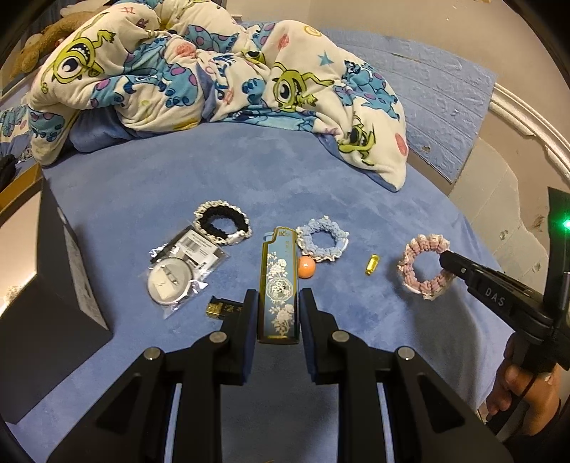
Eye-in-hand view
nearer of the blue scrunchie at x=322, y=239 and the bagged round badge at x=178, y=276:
the bagged round badge
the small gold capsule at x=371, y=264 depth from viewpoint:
25 cm
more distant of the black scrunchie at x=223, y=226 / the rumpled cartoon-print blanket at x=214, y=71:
the rumpled cartoon-print blanket
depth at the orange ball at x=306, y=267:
23 cm
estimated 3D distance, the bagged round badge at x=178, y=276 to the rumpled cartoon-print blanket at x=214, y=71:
57 cm
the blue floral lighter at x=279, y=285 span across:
2 cm
